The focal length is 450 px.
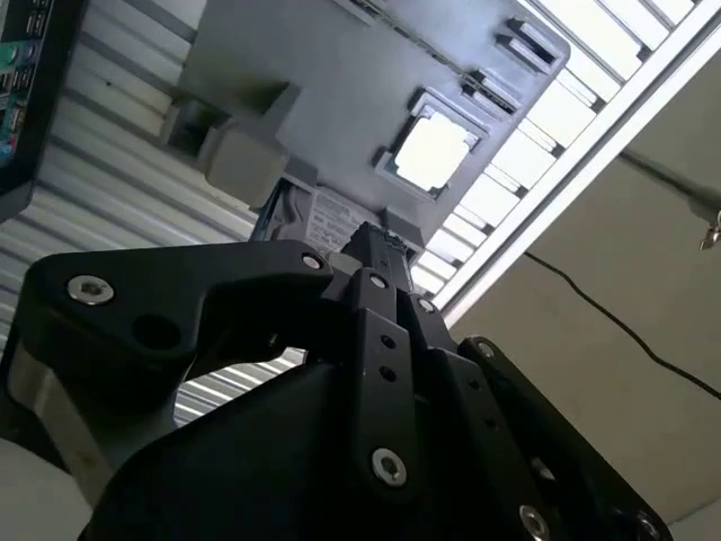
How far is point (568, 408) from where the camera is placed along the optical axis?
1742 millimetres

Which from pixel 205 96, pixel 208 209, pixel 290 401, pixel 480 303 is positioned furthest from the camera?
pixel 480 303

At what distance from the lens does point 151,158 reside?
1.095 ft

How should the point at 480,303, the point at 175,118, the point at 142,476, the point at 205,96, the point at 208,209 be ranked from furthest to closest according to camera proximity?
1. the point at 480,303
2. the point at 208,209
3. the point at 205,96
4. the point at 175,118
5. the point at 142,476

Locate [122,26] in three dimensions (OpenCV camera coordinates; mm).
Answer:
(-154, -158, 288)

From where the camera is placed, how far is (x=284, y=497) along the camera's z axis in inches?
2.44

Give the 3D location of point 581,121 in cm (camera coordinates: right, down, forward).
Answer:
(16.1, -10.6, 32.0)

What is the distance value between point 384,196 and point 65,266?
0.28 metres

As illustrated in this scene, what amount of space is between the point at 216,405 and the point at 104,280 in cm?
43.9

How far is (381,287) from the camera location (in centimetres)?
12.1

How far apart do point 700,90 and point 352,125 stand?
1192 mm

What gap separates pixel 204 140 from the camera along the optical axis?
0.30 metres

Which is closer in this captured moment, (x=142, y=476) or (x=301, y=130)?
(x=142, y=476)

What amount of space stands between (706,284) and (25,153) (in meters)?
1.73

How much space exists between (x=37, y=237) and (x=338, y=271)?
355 millimetres

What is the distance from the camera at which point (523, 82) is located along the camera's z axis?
29.7cm

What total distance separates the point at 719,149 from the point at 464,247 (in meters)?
1.21

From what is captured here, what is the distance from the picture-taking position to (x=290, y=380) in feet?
0.27

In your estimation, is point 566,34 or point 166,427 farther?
point 566,34

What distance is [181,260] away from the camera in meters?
0.09

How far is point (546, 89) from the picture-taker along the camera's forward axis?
1.011 feet

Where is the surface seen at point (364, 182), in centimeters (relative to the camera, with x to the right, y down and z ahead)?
(0.4, -6.5, 33.7)

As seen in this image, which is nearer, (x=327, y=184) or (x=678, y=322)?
(x=327, y=184)
